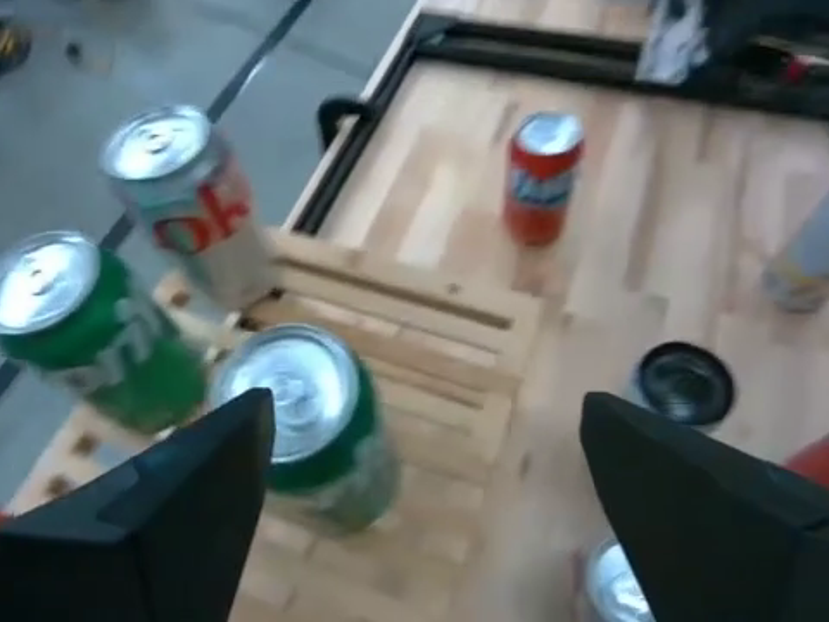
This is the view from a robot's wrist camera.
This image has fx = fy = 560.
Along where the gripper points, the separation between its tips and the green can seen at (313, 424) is 7.3 centimetres.
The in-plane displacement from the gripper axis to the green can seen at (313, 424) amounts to 3.3 centimetres to the left and 4.6 centimetres down.
